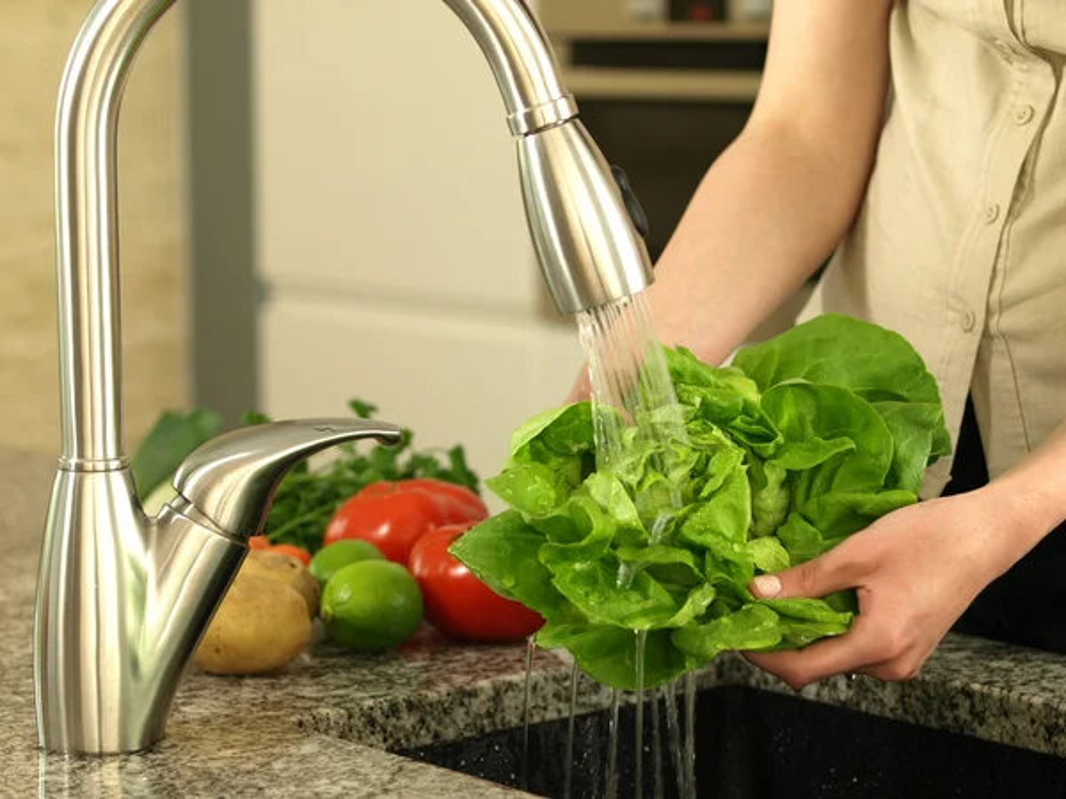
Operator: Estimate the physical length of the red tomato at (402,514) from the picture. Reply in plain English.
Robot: Maybe 0.10 metres.
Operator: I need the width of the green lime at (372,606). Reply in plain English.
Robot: Maybe 0.05 metres.
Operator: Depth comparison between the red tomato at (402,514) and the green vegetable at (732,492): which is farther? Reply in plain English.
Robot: It would be the red tomato.
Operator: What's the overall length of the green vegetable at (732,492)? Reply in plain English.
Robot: It comes to about 0.26 metres.
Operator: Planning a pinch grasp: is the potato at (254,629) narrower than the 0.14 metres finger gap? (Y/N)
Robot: Y
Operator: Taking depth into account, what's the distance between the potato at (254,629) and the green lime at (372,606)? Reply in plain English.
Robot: Estimated: 0.09 metres.
